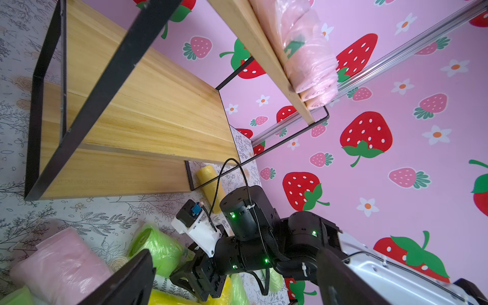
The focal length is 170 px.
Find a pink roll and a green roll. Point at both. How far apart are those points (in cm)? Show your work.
Pink roll: pixel (63, 271), depth ≈ 22.9 cm
Green roll: pixel (166, 251), depth ≈ 30.4 cm
Difference in the image plane ≈ 11.0 cm
Depth difference = 30.4 - 22.9 = 7.5 cm
Distance = √(difference in the image plane² + depth difference²) = √(11.0² + 7.5²) = 13.3 cm
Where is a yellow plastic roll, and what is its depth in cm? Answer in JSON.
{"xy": [206, 174], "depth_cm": 48.1}
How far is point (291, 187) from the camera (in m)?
0.793
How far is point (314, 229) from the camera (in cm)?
24.0
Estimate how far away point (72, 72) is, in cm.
17.9
